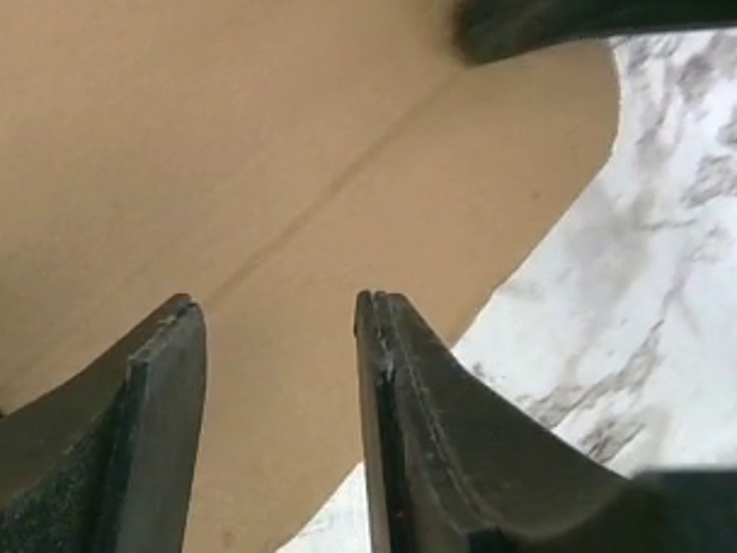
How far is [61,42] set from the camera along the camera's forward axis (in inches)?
7.47

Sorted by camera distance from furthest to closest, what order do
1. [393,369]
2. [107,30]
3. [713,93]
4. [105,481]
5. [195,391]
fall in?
[713,93]
[107,30]
[195,391]
[393,369]
[105,481]

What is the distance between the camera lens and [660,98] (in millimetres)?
392

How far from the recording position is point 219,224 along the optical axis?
20.8cm

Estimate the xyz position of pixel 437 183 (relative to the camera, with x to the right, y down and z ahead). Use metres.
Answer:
(0.017, -0.024, 0.243)

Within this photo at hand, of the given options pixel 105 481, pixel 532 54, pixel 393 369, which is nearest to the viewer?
pixel 105 481

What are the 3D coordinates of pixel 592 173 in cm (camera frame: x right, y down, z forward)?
(6.5, -3.0, 27.9)

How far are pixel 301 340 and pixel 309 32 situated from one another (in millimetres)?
73

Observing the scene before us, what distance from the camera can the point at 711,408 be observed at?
0.400m

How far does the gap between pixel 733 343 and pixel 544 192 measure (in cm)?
18.8

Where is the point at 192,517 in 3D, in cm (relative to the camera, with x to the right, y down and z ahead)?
(-3.6, 4.9, 19.6)

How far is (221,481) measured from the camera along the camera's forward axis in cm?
20.1

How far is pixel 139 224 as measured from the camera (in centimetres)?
19.7

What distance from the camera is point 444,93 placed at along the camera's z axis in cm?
24.7

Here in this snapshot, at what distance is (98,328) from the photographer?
19.1cm

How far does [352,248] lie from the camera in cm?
22.7

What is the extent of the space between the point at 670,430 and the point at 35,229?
279mm

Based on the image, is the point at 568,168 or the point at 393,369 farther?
the point at 568,168

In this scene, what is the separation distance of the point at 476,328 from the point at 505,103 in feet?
0.299

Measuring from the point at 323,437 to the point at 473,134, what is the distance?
0.295 ft

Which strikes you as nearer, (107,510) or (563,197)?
(107,510)

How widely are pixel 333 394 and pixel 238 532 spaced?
0.037 m

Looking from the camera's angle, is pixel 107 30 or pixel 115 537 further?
pixel 107 30
